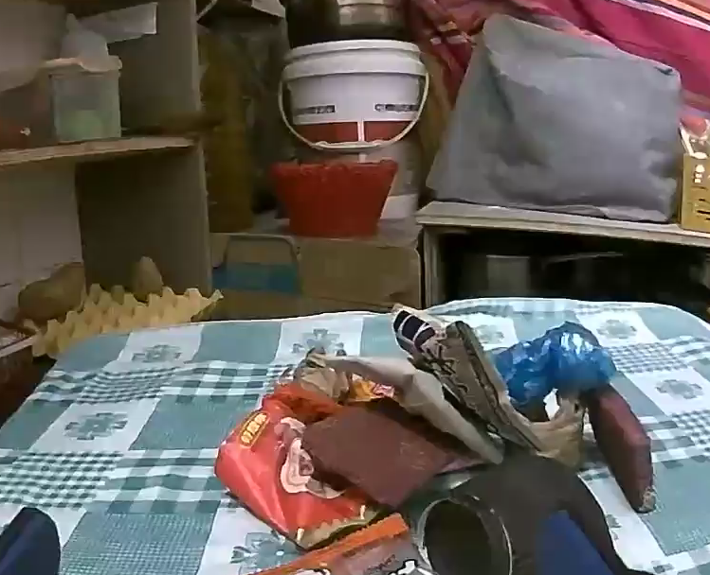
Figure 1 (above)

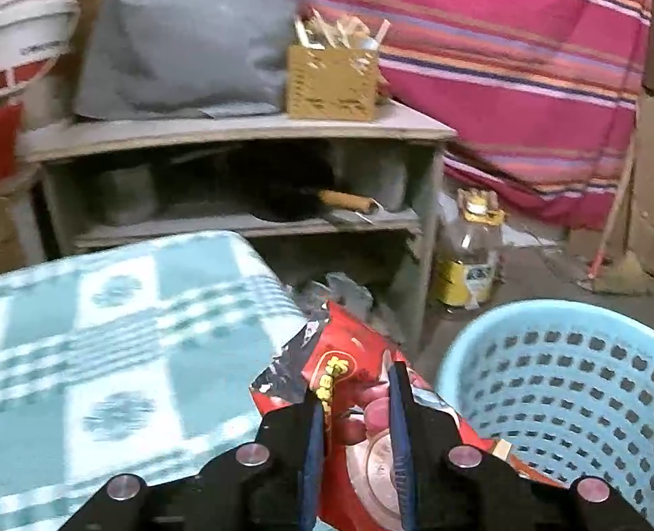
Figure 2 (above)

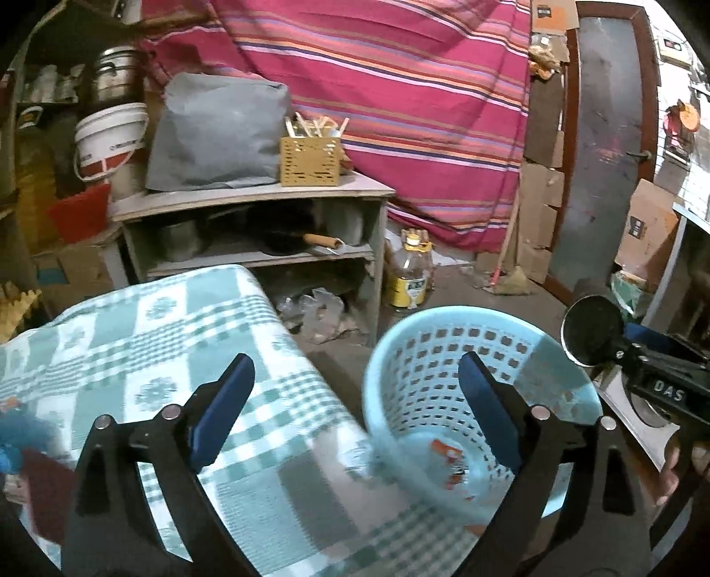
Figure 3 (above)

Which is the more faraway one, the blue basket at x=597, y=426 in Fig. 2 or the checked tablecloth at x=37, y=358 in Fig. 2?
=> Depth comparison of the blue basket at x=597, y=426 in Fig. 2 and the checked tablecloth at x=37, y=358 in Fig. 2: the farther is the blue basket.
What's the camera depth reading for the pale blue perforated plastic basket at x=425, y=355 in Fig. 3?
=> From where the picture was taken, the pale blue perforated plastic basket at x=425, y=355 in Fig. 3 is about 12.5in away.
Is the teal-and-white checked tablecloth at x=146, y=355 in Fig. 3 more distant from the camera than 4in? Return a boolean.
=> true
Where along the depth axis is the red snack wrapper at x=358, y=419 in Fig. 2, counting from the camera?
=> The camera is separated from the red snack wrapper at x=358, y=419 in Fig. 2 by 4.5in.
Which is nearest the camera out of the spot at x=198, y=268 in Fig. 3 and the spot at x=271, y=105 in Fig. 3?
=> For the spot at x=198, y=268 in Fig. 3 versus the spot at x=271, y=105 in Fig. 3, closer to the camera is the spot at x=271, y=105 in Fig. 3.
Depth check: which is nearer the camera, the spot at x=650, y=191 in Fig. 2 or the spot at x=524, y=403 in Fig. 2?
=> From the camera's viewpoint, the closer of the spot at x=650, y=191 in Fig. 2 and the spot at x=524, y=403 in Fig. 2 is the spot at x=524, y=403 in Fig. 2.
